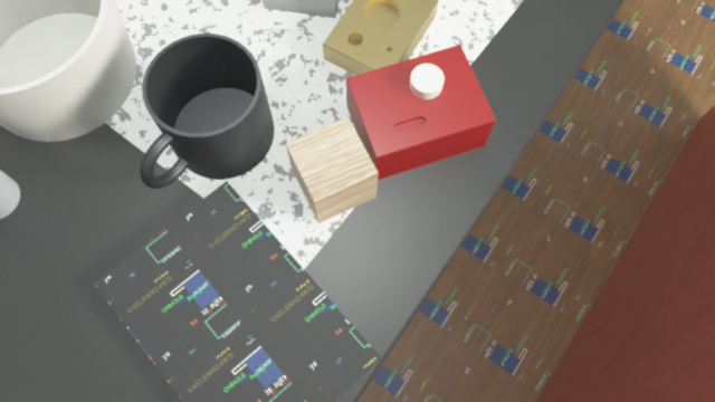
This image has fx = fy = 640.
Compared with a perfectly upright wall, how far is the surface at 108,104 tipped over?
~6°
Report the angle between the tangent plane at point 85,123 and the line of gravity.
~6°
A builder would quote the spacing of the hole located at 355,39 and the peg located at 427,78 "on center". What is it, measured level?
~0.08m
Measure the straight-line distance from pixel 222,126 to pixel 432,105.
~0.18m
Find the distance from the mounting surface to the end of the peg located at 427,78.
~0.01m
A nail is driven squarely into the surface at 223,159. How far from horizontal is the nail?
~0°
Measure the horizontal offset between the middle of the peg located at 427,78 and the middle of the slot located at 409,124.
~0.04m
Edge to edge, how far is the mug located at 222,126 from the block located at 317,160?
~0.03m
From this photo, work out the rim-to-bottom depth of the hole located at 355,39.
~0.01m
